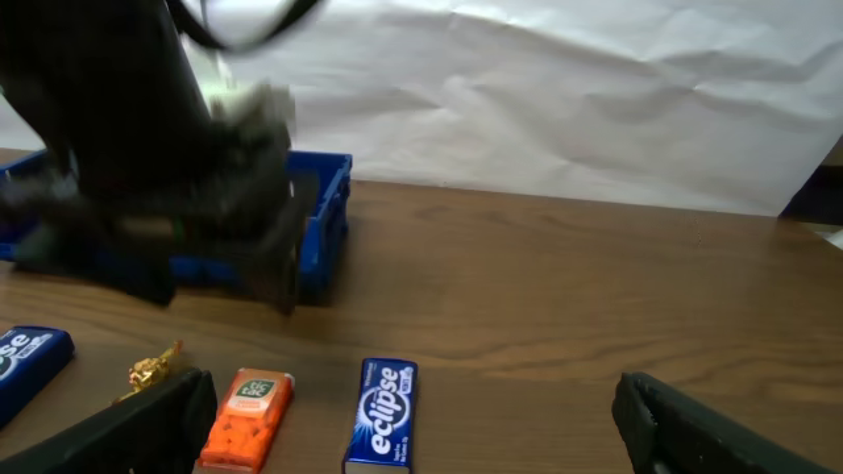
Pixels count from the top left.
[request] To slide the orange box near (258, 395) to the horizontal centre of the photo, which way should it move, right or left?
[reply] right
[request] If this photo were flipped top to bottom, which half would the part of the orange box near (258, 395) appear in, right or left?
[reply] left
